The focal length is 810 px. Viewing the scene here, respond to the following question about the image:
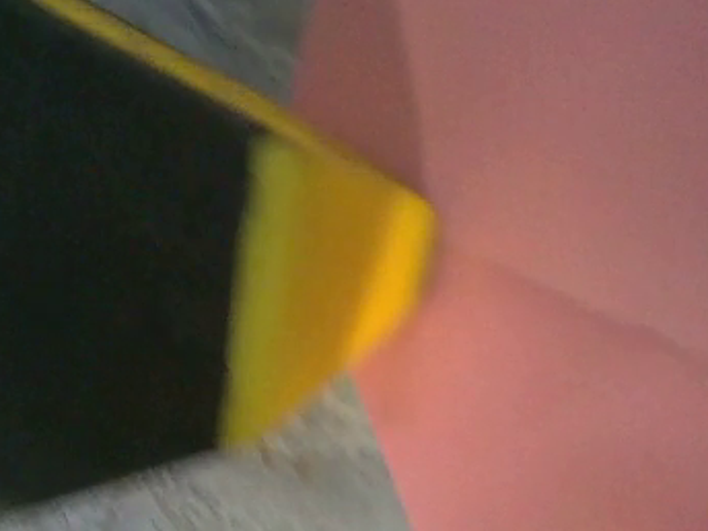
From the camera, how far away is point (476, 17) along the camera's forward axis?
0.353ft

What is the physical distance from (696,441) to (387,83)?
0.202 ft

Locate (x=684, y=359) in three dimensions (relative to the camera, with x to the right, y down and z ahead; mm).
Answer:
(38, 11, 96)

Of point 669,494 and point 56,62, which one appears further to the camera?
point 669,494

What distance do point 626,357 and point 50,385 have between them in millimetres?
67

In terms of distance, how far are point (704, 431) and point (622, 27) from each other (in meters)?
0.048

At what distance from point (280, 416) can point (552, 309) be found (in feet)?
0.125

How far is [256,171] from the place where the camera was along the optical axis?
0.254 ft

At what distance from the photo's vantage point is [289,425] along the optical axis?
13.0 cm

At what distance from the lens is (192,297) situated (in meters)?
0.079

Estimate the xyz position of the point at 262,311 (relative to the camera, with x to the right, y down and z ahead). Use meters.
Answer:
(-0.009, 0.005, 0.082)

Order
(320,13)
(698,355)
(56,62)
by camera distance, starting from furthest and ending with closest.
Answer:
(320,13)
(698,355)
(56,62)

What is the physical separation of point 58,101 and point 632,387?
0.238ft

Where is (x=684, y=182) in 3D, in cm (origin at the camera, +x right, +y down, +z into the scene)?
(3.7, -0.9, 9.5)

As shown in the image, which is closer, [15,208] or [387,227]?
[15,208]

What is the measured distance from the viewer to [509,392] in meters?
0.108

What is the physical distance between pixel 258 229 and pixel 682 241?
5.0cm

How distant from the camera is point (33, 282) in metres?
0.074

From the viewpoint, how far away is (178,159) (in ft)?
0.245

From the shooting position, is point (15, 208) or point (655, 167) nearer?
point (15, 208)

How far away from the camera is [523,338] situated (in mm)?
107

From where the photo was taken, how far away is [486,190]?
0.108 meters

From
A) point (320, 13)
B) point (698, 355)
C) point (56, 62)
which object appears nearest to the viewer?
point (56, 62)
